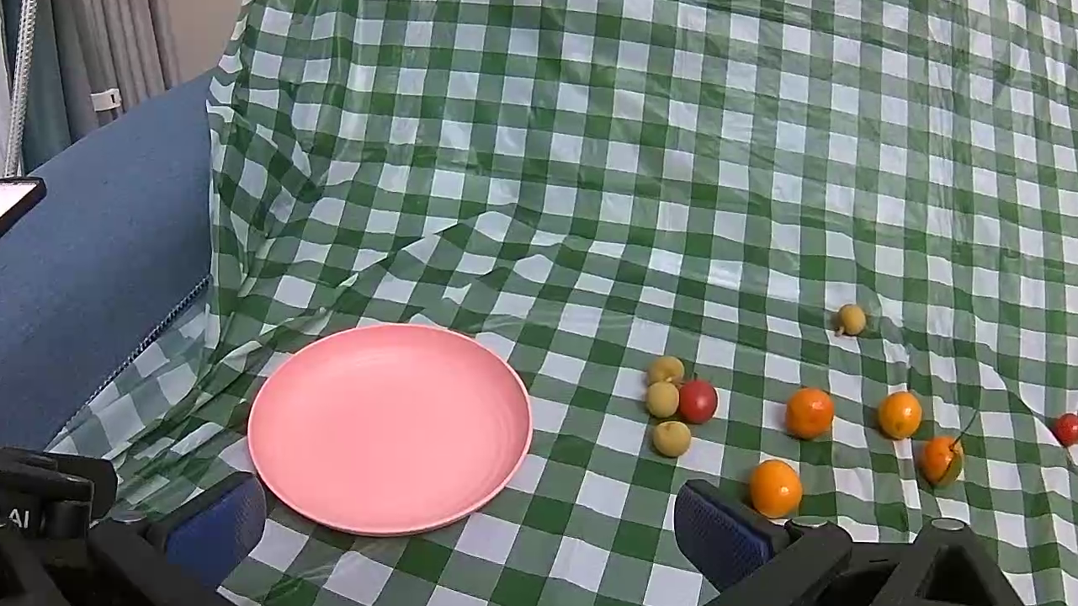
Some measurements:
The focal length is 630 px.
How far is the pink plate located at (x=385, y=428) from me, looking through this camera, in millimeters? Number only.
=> 450
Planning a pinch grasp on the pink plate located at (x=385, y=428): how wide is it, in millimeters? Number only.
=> 198
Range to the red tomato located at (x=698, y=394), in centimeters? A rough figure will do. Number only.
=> 45
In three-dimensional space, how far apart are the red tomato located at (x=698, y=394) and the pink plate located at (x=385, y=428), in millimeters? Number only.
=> 234
